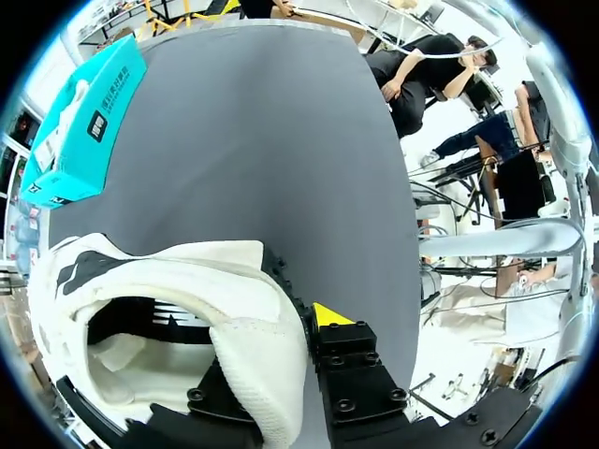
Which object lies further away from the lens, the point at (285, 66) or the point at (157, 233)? point at (285, 66)
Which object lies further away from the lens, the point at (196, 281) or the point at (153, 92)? point at (153, 92)
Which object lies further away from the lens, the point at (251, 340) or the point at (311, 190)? point at (311, 190)
